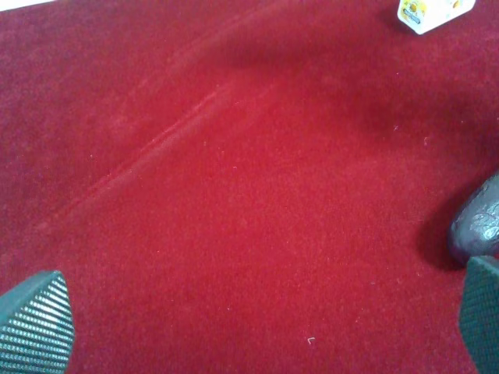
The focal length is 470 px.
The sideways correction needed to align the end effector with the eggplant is 6.7 in to the right.
